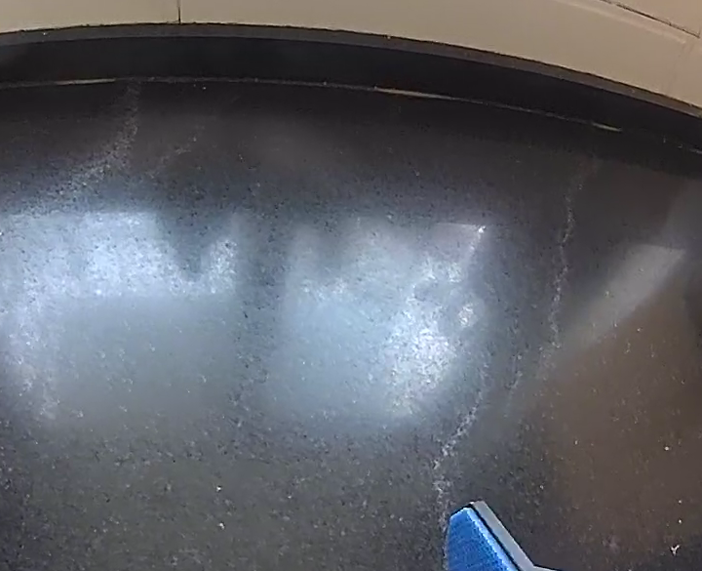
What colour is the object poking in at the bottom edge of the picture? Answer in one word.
Blue

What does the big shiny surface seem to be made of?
Polished stone, or something like it

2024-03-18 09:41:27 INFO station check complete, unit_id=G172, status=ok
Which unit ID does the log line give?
The unit ID in the log line is G172.

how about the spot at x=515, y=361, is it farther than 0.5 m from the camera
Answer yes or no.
No

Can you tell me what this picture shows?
It shows a dark, glossy speckled surface with pale veins and bright reflections, a cream-coloured strip along the top, and the tip of a blue object at the bottom.

